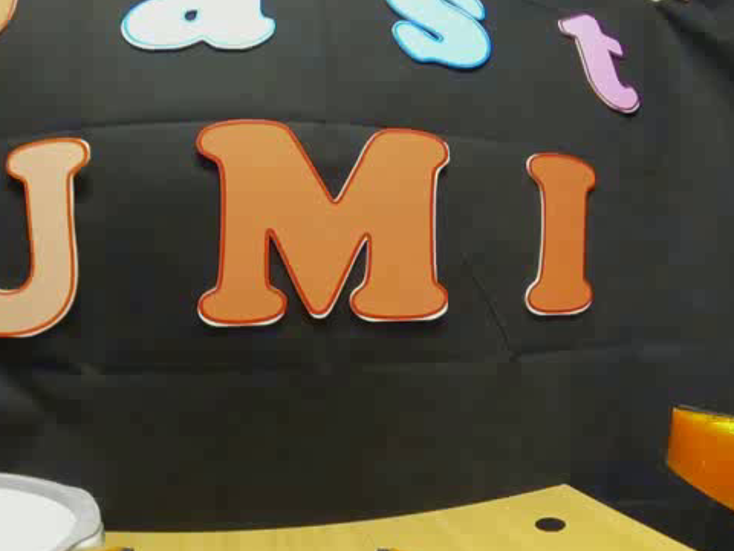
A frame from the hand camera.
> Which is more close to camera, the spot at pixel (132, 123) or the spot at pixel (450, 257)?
The spot at pixel (132, 123).
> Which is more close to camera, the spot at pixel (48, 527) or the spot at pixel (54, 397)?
The spot at pixel (48, 527).
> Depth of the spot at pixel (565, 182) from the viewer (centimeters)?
79.1 centimetres.
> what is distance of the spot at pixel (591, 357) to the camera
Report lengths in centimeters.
78.8 centimetres.
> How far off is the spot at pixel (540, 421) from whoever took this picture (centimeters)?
75.7 centimetres.
